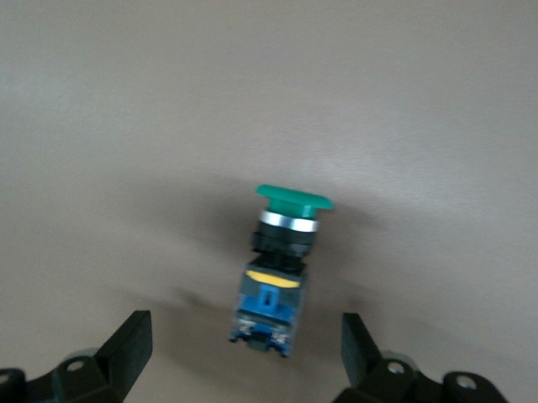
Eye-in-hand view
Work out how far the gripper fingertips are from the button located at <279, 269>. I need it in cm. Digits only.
3.5
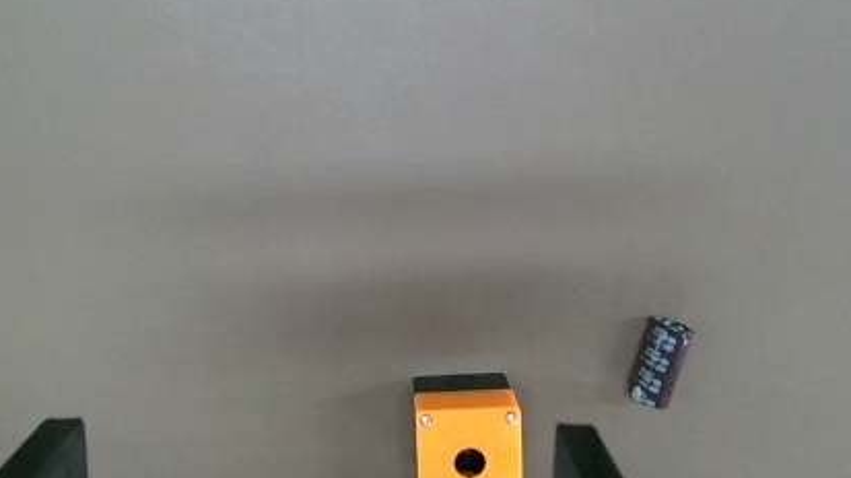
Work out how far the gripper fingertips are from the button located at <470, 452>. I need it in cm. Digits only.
43.5
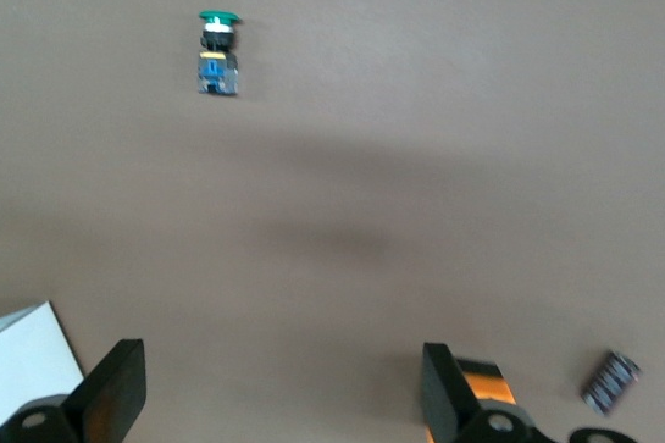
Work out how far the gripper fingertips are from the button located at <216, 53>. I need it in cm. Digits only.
35.7
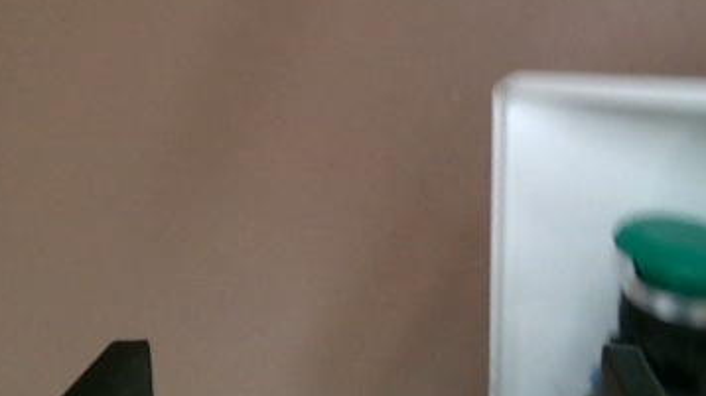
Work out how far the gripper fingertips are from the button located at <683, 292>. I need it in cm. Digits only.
8.9
